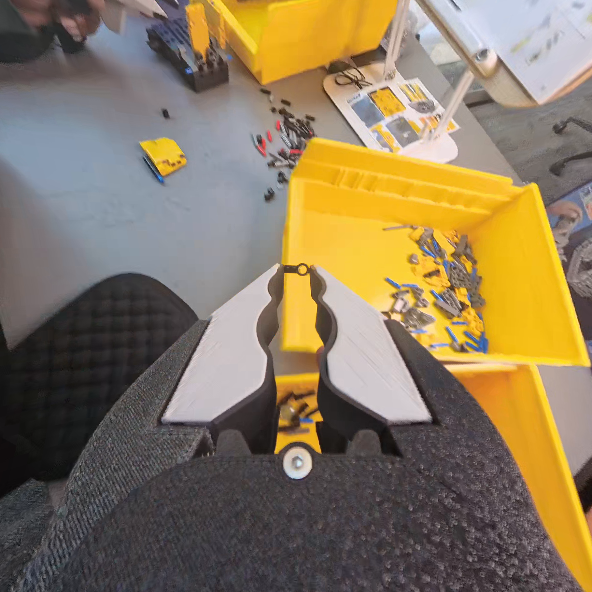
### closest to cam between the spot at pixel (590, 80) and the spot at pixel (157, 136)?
spot at pixel (157, 136)

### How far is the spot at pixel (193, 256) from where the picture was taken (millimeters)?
314

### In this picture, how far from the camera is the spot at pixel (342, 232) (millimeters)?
358

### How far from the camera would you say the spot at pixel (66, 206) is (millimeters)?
302

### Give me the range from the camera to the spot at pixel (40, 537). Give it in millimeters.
770

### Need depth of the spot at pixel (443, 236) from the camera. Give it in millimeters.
376

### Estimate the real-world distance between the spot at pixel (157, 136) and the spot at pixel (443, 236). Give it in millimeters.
418

